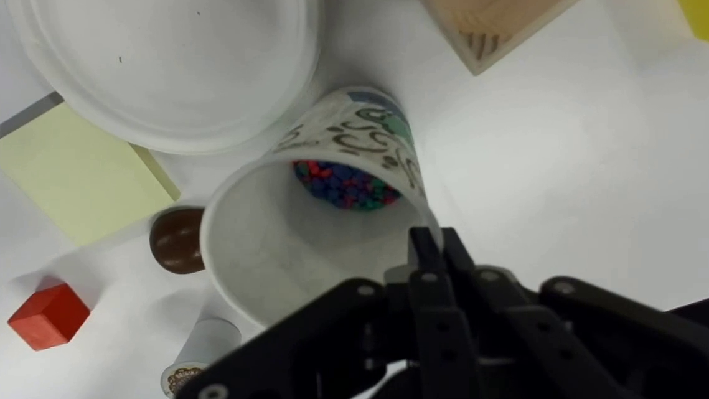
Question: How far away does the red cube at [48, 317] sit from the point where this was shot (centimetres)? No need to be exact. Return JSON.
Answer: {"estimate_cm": 29}

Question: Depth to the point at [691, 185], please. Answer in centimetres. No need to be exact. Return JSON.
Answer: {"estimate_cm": 27}

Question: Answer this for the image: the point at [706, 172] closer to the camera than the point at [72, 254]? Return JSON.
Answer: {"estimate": true}

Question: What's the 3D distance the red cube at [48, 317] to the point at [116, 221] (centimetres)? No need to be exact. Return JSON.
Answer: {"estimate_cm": 8}

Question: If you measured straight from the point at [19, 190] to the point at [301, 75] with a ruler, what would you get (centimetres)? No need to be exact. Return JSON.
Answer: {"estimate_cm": 20}

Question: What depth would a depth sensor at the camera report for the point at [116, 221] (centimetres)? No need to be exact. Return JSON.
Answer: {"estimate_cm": 28}

